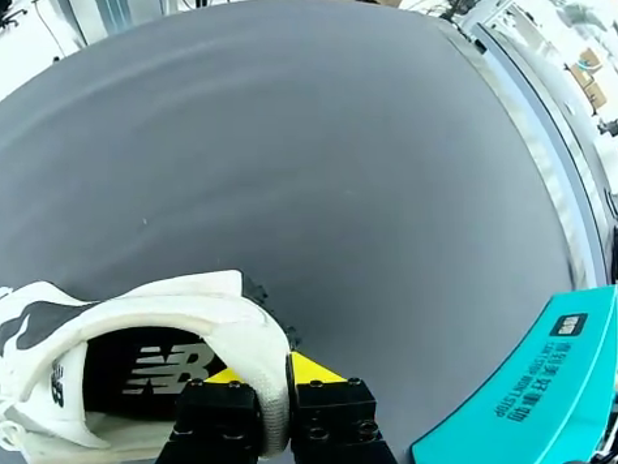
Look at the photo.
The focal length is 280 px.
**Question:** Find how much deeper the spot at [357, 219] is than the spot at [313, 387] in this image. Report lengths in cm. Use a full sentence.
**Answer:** The spot at [357, 219] is more remote from the camera than the spot at [313, 387] by 17.4 centimeters.

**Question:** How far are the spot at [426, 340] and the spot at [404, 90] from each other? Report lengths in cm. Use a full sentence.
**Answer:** Taking depth into account, the spot at [426, 340] and the spot at [404, 90] are 32.0 centimeters apart.

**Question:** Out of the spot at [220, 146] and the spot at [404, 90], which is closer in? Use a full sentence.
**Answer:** Out of the spot at [220, 146] and the spot at [404, 90], closest to the camera is the spot at [220, 146].

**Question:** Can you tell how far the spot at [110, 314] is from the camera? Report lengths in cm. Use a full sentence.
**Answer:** The camera depth at the spot at [110, 314] is 8.8 centimeters.

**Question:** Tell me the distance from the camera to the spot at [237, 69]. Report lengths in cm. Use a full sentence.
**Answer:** From the viewpoint of this photo, the spot at [237, 69] is 27.9 centimeters away.

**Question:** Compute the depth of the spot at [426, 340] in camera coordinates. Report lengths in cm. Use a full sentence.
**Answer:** Relative to the camera, the spot at [426, 340] sits at a depth of 24.5 centimeters.

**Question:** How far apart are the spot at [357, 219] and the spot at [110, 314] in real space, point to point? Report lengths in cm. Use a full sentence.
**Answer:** Measured point to point, the spot at [357, 219] and the spot at [110, 314] are 21.9 centimeters apart.

